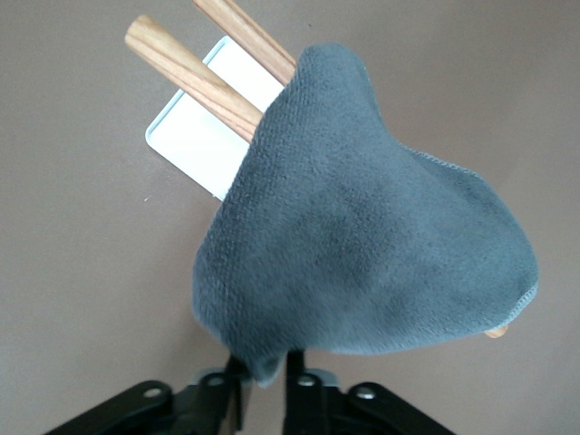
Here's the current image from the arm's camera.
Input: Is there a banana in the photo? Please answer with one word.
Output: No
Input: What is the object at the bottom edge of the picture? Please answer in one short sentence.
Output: It is a black two-fingered gripper.
Input: does the point at (487, 146) sit closer to the lens than the rods near (189, 72) does
(Y/N)
Output: N.
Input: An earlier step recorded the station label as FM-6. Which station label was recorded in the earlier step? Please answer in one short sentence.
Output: The recorded station label was FM-6.
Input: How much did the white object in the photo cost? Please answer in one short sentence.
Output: The price of the white object cannot be determined from the photo.
Input: Find which of the point at (162, 178) and the towel near (362, 236) lies farther from the camera. Reply in plain English.
Output: It would be the point at (162, 178).
